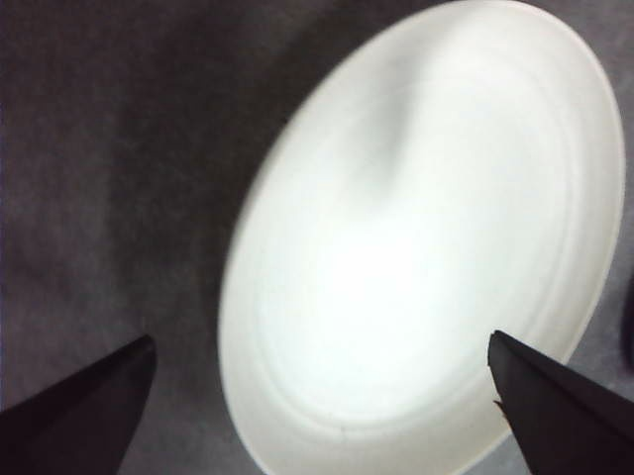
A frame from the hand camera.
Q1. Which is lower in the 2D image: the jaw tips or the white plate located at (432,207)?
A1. The jaw tips.

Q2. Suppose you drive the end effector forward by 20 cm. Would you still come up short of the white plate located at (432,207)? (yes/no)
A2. No.

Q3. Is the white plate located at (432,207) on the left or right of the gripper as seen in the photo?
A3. Right.

